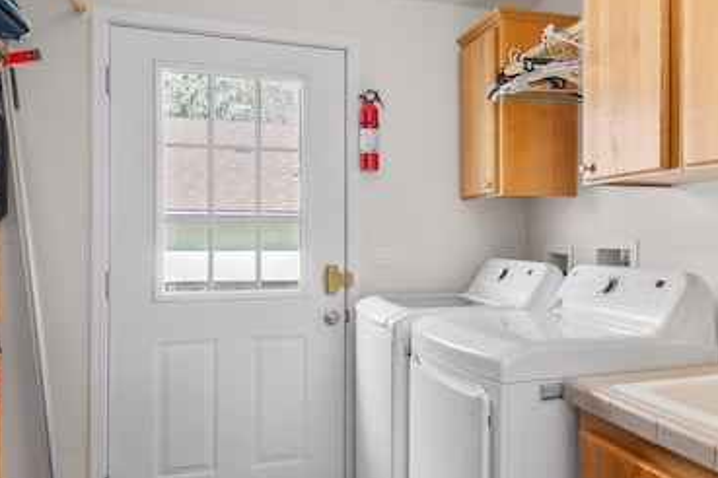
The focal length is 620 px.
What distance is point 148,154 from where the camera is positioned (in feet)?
8.63

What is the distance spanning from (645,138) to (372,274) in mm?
1521

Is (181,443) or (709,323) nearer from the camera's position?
(709,323)

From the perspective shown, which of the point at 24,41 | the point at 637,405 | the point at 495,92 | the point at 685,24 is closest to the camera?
the point at 637,405

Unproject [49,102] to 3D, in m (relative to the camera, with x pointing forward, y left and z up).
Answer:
(2.56, 1.15, 0.52)

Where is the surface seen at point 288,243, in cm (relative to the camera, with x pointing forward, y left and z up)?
(276, 29, -2)

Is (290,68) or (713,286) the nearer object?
(713,286)

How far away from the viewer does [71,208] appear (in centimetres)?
258

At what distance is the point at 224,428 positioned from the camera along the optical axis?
8.77ft

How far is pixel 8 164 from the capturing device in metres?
2.43

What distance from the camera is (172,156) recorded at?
2656 mm

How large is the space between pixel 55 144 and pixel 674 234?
2.30 metres

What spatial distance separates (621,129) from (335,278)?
149cm

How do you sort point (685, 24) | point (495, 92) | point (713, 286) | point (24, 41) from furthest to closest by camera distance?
point (24, 41) → point (495, 92) → point (713, 286) → point (685, 24)

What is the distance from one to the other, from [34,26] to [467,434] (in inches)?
86.7

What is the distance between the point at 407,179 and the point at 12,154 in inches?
59.3

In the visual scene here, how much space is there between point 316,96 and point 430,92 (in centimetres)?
53

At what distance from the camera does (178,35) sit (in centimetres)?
267

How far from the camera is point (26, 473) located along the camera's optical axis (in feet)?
8.29

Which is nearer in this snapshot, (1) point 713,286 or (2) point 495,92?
(1) point 713,286

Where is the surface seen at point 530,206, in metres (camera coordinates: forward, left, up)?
(2.96, -0.85, 0.16)

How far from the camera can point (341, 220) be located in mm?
2796

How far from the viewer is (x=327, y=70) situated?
279 cm
